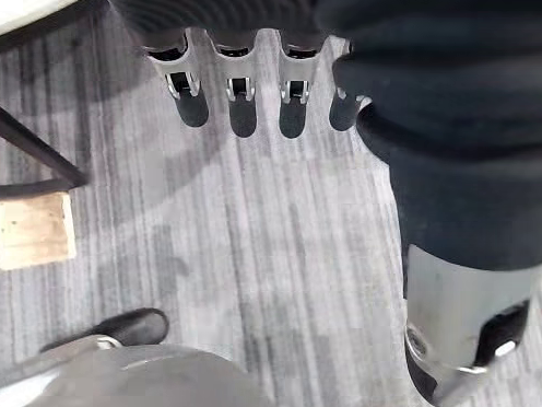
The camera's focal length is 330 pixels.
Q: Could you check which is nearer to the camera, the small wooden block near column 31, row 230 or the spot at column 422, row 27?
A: The spot at column 422, row 27.
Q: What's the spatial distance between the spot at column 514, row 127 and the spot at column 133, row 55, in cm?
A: 65.5 centimeters.
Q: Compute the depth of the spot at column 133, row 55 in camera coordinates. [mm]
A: 598 millimeters.
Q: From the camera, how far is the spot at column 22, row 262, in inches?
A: 20.0 inches.
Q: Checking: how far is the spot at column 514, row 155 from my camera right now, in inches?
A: 2.6 inches.
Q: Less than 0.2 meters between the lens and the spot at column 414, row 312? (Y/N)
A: Y.
